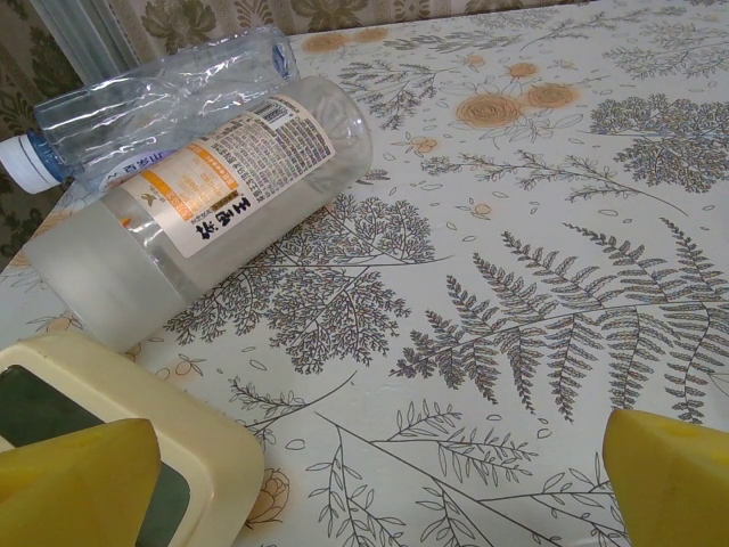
- In the wrist-mounted camera's frame, is an up or a down shift needed to point at the frosted orange-labelled bottle at [218, 206]?
- up
- Approach-axis distance from fingertips to the frosted orange-labelled bottle at [218, 206], please. Round it.
- about 11 centimetres
- Which direction and how far sideways to align the fingertips with the frosted orange-labelled bottle at [218, 206]? Round it.
- left by 6 centimetres
- How far are the fingers' ends from the yellow calculator at [203, 435]? Round it.
- about 8 centimetres
